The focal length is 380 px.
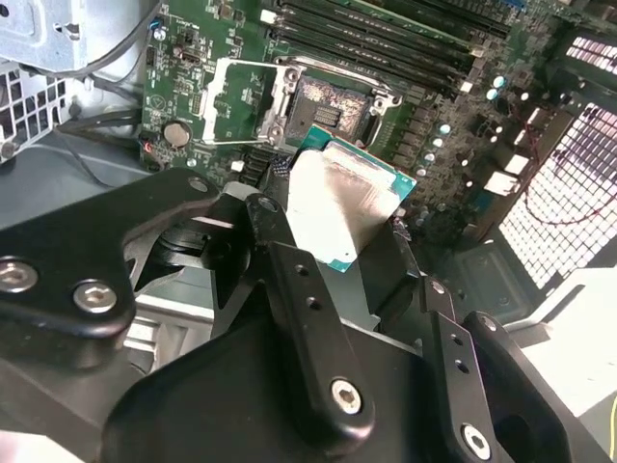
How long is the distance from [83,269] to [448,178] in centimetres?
32.1

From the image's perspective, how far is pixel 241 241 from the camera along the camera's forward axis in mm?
108

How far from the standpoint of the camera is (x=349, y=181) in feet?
0.46

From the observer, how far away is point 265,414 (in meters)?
0.06

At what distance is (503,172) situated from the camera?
0.30m

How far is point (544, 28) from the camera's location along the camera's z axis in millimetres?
267

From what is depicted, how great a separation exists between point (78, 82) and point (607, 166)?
390 mm

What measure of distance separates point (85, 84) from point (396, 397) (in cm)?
33.9

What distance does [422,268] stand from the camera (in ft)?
1.12

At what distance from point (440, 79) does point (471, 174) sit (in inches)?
3.54

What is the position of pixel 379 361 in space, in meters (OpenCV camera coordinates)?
(0.016, 0.028, 0.082)

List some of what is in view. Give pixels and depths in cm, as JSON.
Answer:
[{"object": "cpu", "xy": [342, 208], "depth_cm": 14.5}]

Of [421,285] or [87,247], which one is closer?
[87,247]

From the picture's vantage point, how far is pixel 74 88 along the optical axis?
0.31 m

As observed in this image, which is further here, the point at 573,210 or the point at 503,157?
the point at 503,157

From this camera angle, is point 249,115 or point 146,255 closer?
point 146,255

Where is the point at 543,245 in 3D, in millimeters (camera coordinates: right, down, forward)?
(168, 11, 269)

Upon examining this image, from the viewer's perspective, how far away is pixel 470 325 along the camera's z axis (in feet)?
0.36
